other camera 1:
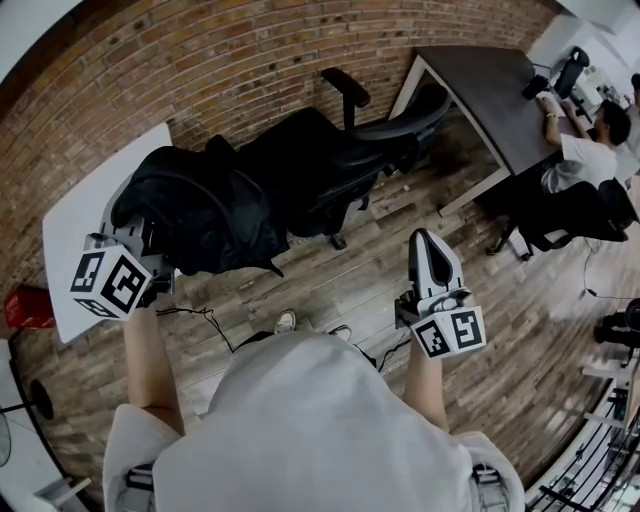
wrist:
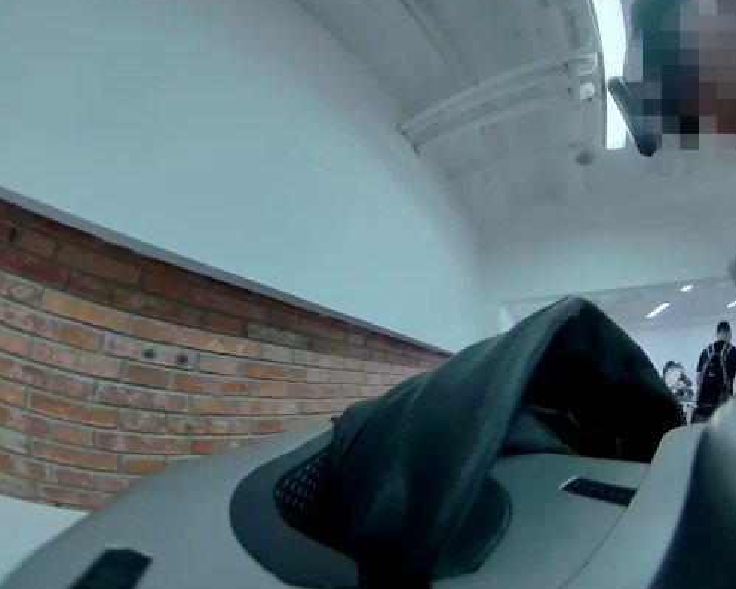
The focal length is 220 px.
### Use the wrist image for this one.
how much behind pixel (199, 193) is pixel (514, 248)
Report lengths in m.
around 2.01 m

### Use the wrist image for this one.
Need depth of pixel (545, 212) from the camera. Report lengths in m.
around 2.24 m

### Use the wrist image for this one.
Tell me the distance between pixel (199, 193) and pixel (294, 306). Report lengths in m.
around 0.44 m

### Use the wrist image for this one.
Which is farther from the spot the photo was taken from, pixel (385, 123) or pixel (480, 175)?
pixel (480, 175)

